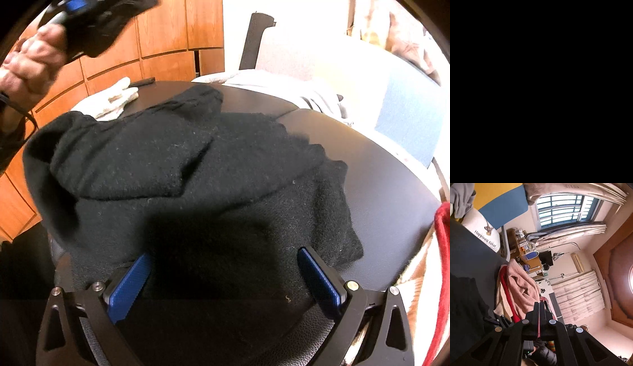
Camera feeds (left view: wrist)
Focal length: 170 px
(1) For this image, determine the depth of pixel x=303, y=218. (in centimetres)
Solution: 13.6 cm
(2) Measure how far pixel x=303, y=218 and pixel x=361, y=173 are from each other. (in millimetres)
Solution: 149 mm
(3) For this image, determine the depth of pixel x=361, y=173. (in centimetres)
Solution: 18.8 cm
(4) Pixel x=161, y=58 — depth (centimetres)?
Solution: 83.0 cm
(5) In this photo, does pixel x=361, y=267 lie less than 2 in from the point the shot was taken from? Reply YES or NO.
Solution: NO
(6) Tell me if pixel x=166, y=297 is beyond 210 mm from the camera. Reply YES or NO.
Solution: NO
